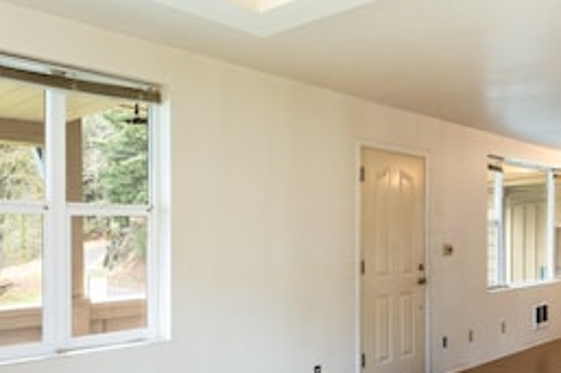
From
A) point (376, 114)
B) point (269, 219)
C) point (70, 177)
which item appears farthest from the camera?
point (376, 114)

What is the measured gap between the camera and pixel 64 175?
133 inches

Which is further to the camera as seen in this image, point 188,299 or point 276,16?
point 188,299

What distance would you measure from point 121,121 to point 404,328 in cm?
305

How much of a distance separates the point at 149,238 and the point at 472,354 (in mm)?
3856

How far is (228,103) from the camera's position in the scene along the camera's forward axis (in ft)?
13.2

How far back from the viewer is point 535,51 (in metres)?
3.65

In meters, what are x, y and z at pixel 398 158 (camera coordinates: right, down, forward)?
(1.04, -0.23, 5.36)

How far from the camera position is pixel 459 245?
597 cm

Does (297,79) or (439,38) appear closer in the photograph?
(439,38)

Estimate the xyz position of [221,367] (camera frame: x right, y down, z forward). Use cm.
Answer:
(-36, 115, 385)

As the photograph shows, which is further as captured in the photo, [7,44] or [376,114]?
[376,114]

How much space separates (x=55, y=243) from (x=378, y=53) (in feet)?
6.93

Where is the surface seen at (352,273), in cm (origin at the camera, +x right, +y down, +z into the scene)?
(58, 70, 481)

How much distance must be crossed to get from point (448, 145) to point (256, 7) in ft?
11.3

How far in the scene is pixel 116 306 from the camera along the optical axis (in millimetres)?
3545

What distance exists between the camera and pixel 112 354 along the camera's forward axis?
3368 millimetres

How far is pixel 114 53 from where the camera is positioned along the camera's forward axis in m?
3.51

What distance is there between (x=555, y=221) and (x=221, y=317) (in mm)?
5767

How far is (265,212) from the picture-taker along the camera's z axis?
4213mm

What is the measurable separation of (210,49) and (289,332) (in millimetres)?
1961

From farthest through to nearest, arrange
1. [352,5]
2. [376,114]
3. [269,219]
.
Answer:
[376,114]
[269,219]
[352,5]

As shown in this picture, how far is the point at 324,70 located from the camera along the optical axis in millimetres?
4174
